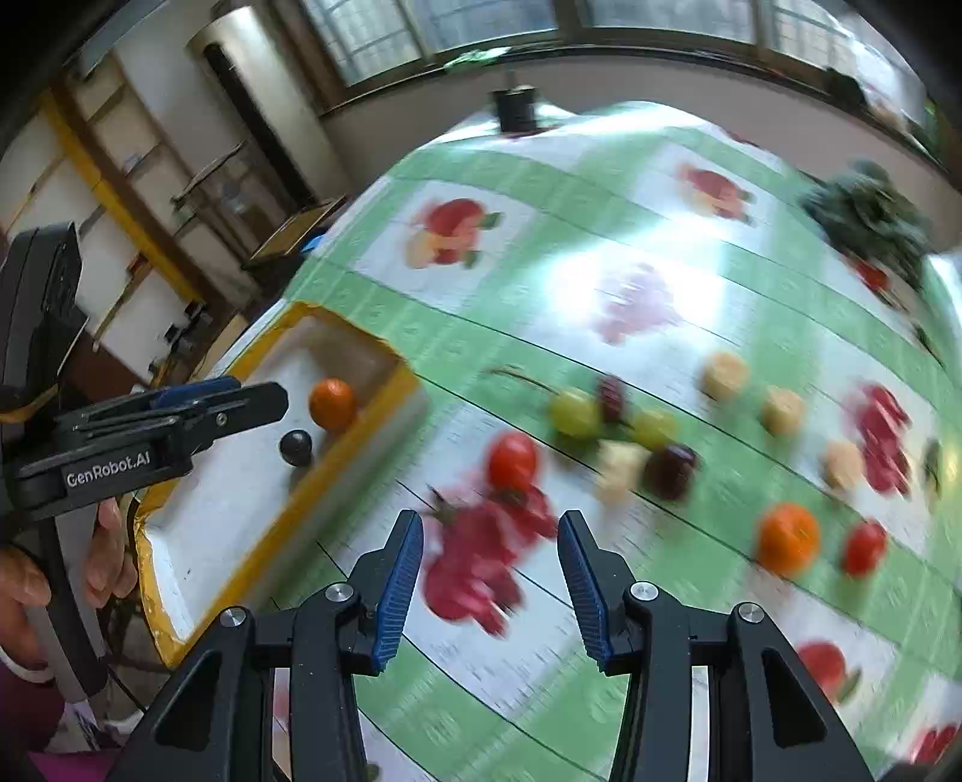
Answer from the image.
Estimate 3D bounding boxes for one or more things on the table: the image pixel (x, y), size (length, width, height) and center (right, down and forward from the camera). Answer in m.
1. beige food chunk: [724, 375]; [0.027, 0.025, 0.021]; [0.143, -0.010, 0.187] m
2. red cherry tomato: [513, 461]; [0.028, 0.024, 0.024]; [0.018, 0.040, 0.195] m
3. green grape: [575, 413]; [0.028, 0.023, 0.021]; [0.054, 0.015, 0.202] m

